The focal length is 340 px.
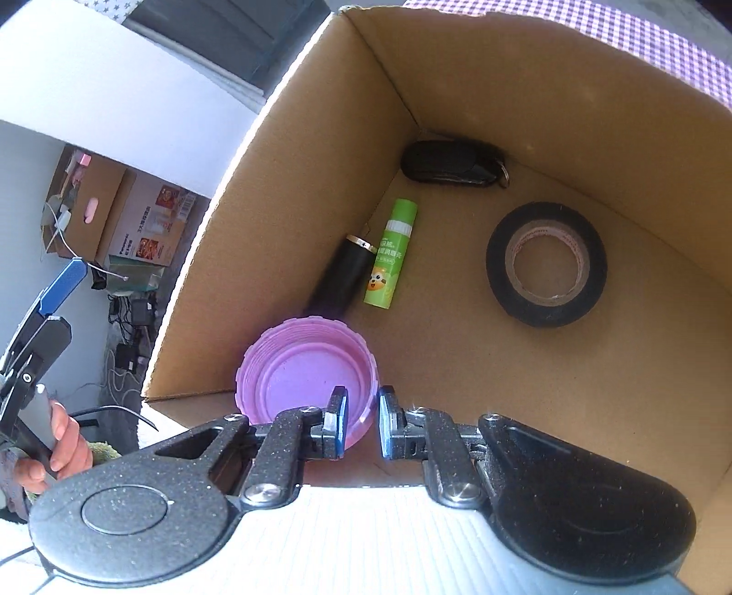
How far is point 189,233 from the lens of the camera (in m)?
0.995

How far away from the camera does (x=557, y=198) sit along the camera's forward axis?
0.191 m

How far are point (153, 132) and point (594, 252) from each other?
0.817 m

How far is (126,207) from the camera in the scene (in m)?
0.766

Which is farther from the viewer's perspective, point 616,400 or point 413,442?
point 616,400

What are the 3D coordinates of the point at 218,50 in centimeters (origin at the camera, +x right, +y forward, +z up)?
(-37.2, 63.1, 67.8)

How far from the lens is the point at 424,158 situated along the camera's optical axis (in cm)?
21.5

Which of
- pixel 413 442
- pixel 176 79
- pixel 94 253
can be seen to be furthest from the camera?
pixel 94 253

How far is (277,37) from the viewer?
0.728 metres

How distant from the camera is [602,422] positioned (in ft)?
0.544

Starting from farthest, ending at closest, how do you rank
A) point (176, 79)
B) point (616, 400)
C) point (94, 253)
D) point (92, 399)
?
point (92, 399) > point (94, 253) > point (176, 79) > point (616, 400)

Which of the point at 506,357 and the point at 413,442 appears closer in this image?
the point at 413,442

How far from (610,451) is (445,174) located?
0.210 m

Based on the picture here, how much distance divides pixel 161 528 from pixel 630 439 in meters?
0.236

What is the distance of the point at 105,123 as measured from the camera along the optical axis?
1.547 ft

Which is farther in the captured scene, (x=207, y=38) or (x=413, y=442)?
(x=207, y=38)

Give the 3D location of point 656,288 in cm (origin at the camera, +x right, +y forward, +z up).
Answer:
(18.6, 15.8, 1.6)

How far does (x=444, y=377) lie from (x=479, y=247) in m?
0.085

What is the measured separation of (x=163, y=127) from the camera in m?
0.593

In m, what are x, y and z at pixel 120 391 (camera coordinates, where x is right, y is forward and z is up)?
(-0.979, 1.103, -0.315)

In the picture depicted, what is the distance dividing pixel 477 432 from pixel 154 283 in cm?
122.0

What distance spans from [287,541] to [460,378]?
0.177 metres

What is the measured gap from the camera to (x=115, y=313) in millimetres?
1065
